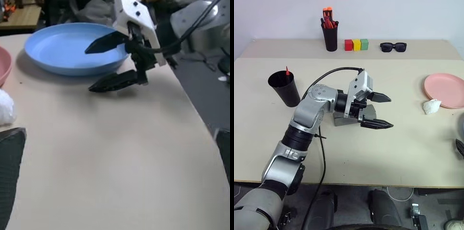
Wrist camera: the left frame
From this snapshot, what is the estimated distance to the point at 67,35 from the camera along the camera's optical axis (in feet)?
1.78

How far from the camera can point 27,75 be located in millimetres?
425

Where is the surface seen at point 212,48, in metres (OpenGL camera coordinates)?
(0.130, 0.089, -0.359)

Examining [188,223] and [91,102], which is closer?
[188,223]

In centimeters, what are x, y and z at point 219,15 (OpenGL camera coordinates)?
(13.1, 12.7, -34.1)

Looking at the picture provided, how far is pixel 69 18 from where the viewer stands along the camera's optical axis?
1029 millimetres

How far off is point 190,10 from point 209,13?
2.5 centimetres

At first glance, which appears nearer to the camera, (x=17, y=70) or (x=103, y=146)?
(x=103, y=146)

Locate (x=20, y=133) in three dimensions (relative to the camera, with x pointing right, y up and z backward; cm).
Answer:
(-3.5, -0.7, -9.5)

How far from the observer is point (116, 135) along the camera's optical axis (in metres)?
0.33

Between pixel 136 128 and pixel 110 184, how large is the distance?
96 mm

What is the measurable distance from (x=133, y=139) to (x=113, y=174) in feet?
0.20

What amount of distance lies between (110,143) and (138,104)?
9.1 centimetres

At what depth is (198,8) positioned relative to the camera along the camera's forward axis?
0.35m

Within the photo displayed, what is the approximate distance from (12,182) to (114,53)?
42.3cm

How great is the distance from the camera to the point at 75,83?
415 mm

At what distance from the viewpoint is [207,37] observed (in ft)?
1.14

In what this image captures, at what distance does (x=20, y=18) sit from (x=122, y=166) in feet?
3.44

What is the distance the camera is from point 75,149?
303 millimetres

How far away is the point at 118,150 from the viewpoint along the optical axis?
307 mm
